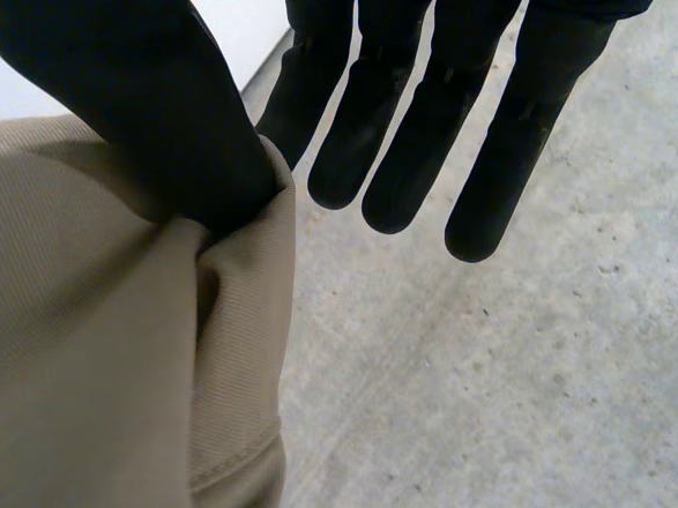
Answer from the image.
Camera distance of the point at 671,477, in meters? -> Approximately 0.548 m
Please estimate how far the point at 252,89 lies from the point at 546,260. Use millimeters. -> Approximately 632 mm
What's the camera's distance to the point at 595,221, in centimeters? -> Approximately 65.3 cm
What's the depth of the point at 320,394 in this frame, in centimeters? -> Approximately 71.6 cm
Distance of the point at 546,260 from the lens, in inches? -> Approximately 26.0 in
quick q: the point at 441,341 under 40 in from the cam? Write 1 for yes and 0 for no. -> 1
